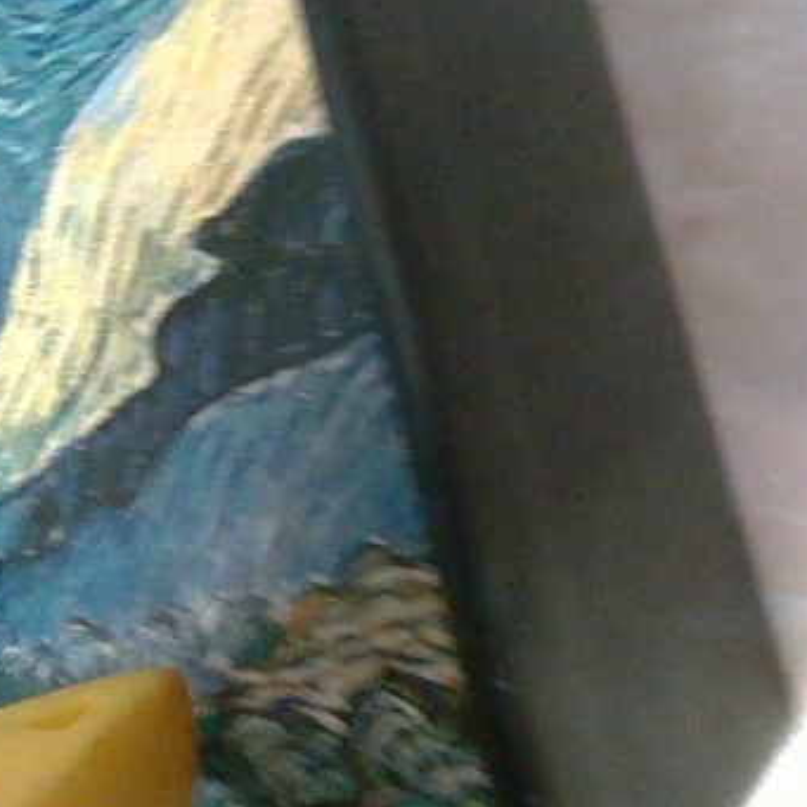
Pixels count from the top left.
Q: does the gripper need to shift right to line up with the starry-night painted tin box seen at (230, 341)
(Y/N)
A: N.
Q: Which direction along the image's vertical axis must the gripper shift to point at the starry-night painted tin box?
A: Up.
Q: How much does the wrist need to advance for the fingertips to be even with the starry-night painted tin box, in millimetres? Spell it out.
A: Fifteen millimetres.
